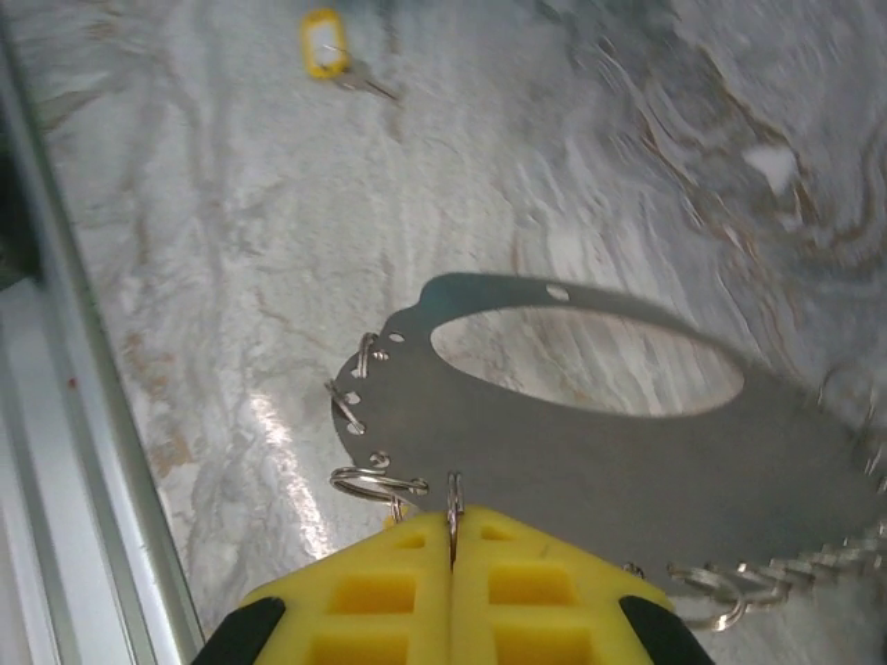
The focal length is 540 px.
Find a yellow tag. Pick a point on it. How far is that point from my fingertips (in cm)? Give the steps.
Where the fingertips would meet: pixel (451, 538), depth ≈ 9.3 cm
Yellow tag: pixel (325, 49), depth ≈ 27.9 cm
Forward = object depth - fingertip depth = 27.9 - 9.3 = 18.6 cm
Right of the fingertips ≈ -6.3 cm
Down from the fingertips ≈ -18.3 cm
Straight-line distance = sqrt(forward^2 + right^2 + down^2) = sqrt(18.6^2 + (-6.3)^2 + (-18.3)^2) = 26.8 cm
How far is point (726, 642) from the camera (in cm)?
17.6
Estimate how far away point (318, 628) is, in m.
0.059
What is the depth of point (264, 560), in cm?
21.0
